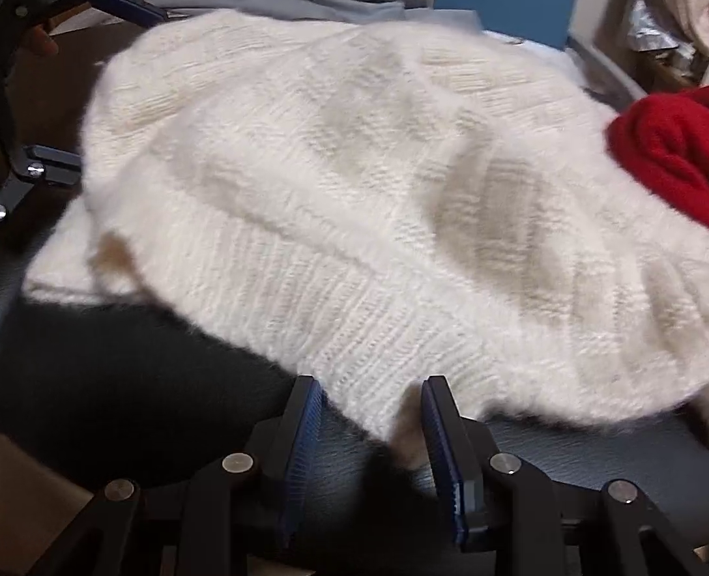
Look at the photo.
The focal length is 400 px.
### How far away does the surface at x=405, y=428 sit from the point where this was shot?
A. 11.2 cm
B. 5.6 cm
A

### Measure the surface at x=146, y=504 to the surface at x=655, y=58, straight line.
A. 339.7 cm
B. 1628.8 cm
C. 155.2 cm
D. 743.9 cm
C

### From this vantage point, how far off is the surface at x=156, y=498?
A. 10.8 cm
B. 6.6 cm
B

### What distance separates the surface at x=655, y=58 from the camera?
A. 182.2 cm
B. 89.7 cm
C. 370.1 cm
B

